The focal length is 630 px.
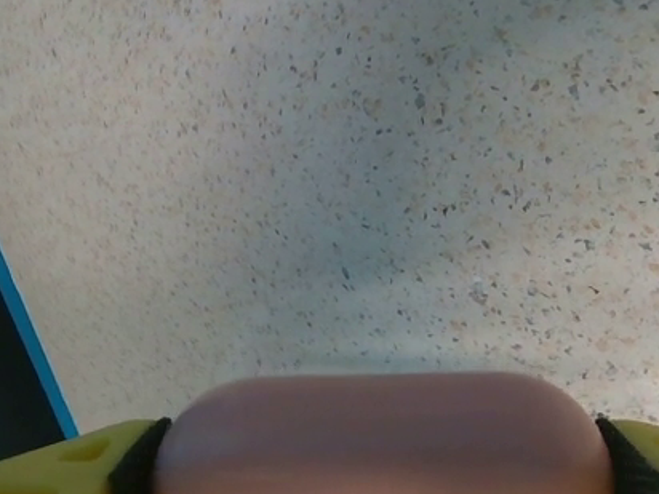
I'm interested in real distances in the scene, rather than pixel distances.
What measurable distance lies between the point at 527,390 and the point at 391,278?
0.172 meters

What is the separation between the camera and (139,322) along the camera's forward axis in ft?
1.361

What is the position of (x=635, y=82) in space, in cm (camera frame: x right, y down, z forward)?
(8.3, -4.5, 16.3)

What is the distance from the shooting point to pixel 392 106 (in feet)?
0.725

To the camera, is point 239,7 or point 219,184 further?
point 219,184

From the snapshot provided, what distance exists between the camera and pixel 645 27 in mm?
157

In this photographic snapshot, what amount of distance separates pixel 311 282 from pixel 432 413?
8.27 inches

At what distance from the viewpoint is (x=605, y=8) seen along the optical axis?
162 mm

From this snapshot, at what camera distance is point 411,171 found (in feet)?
0.739

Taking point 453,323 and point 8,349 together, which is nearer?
point 453,323

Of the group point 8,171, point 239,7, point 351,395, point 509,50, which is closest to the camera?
point 351,395

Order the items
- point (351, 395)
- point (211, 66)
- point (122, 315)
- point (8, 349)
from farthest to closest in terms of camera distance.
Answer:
point (8, 349) → point (122, 315) → point (211, 66) → point (351, 395)

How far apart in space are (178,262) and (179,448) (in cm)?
28.7

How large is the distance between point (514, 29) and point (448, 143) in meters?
0.044

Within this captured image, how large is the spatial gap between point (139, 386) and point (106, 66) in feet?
0.731

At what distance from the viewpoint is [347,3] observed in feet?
0.716

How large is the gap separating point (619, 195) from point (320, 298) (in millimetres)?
144

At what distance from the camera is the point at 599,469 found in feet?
0.244

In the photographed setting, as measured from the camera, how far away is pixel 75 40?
0.351 meters

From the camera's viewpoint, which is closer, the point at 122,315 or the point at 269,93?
the point at 269,93

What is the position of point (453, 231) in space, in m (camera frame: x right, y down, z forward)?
(0.044, -0.006, 0.221)

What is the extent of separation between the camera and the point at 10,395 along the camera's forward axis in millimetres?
610

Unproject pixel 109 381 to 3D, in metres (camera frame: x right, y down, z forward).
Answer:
(-0.163, 0.100, 0.482)
